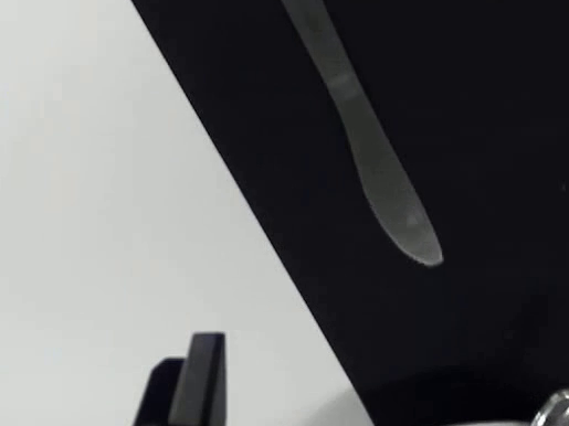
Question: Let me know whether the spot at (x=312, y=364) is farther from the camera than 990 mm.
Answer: nope

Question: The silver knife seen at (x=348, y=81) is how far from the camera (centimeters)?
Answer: 33.5

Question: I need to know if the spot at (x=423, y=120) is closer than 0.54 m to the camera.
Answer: yep

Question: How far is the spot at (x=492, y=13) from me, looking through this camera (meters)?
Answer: 0.321

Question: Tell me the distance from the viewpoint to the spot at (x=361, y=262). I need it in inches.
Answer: 14.8

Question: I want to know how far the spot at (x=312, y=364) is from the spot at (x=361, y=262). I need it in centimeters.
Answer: 6.6

